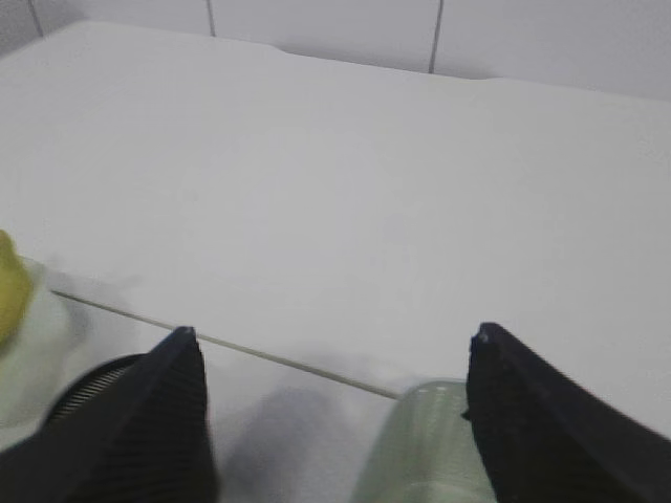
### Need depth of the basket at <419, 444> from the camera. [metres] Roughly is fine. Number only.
0.34

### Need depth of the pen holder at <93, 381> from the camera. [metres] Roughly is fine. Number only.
0.29

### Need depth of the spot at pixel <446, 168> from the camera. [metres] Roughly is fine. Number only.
0.64

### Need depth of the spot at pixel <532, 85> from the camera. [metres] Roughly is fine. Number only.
0.81

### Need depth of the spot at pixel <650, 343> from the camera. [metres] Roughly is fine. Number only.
0.44

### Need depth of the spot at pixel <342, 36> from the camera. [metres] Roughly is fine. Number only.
0.88

